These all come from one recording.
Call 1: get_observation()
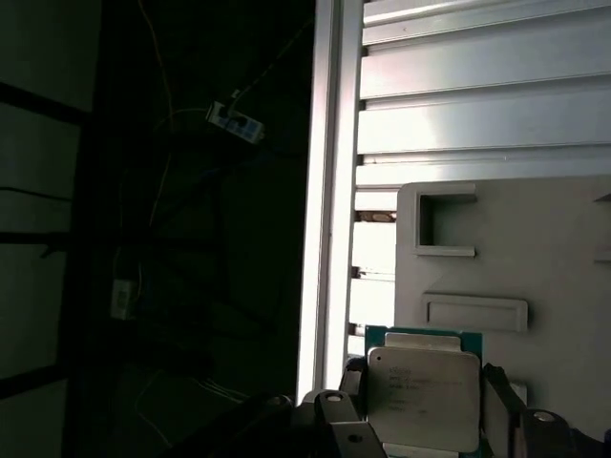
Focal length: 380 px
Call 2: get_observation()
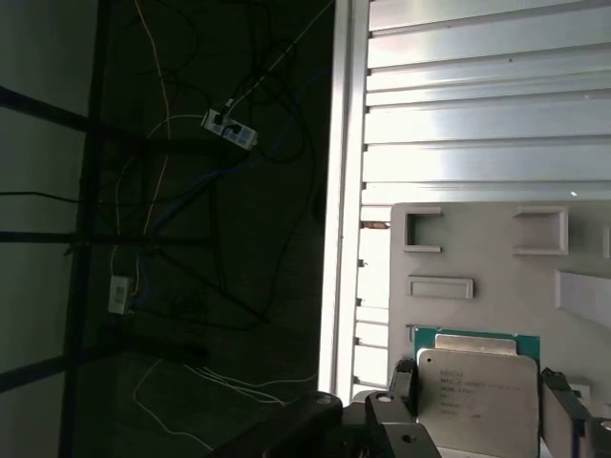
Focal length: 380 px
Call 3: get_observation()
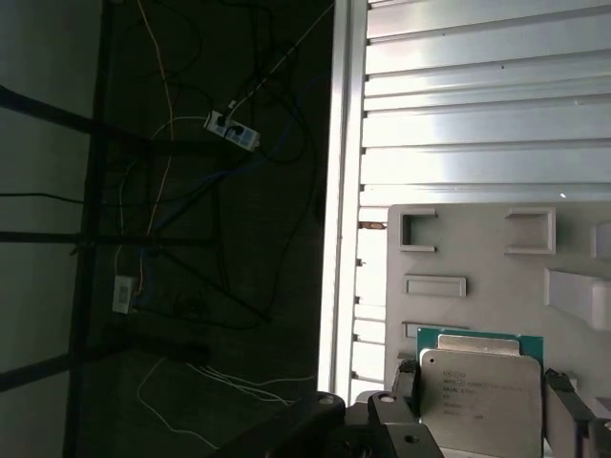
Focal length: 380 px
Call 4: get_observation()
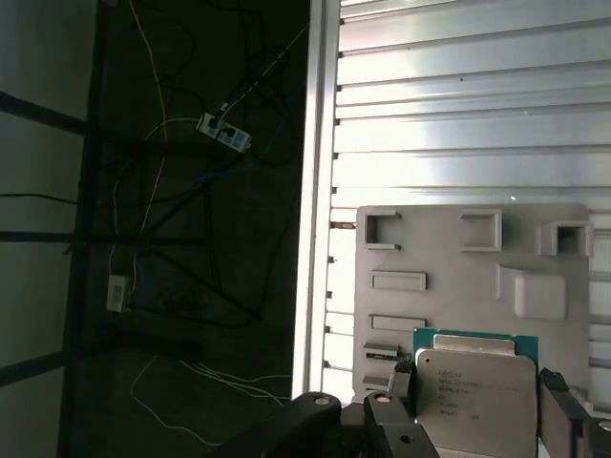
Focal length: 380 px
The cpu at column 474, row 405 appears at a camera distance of 0.118 metres.
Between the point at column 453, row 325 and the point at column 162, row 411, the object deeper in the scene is the point at column 162, row 411.
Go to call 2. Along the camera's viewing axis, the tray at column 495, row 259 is 0.334 metres out.
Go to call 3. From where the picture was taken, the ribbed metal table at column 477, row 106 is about 0.362 metres away.
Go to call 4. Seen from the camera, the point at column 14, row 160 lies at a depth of 1.257 metres.
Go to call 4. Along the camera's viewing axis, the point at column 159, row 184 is 1.489 metres out.
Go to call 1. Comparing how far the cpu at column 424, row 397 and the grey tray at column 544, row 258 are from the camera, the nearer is the cpu.
